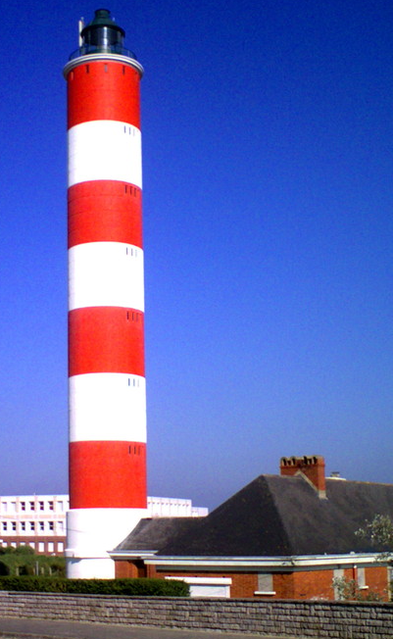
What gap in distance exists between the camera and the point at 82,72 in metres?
40.4

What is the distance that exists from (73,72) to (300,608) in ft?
96.3

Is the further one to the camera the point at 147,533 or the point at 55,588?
the point at 147,533

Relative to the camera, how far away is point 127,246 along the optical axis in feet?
127

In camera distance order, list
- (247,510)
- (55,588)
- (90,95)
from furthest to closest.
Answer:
(90,95)
(247,510)
(55,588)

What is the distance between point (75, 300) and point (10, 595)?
14576 millimetres

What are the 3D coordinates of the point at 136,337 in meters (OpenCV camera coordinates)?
(-2.69, 0.82, 38.35)

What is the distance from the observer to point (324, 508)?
3551 centimetres

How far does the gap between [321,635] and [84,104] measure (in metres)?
28.1

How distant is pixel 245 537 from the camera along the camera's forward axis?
31.8 meters

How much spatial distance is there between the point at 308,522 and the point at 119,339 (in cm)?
1134

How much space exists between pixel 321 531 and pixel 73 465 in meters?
11.4

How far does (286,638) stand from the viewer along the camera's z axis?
19.6 m

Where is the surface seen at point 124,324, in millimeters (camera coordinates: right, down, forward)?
(-3176, 240, 37831)

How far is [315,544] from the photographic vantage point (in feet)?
104

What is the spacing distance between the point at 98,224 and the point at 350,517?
16879 millimetres

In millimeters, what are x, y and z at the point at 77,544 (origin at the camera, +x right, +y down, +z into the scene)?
(-5195, 9852, 37011)

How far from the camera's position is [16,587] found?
94.8 feet

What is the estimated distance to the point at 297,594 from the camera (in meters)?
29.3

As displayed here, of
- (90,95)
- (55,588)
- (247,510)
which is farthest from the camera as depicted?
(90,95)

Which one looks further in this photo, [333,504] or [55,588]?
[333,504]

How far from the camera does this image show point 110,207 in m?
38.5

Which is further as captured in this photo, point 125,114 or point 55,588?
point 125,114
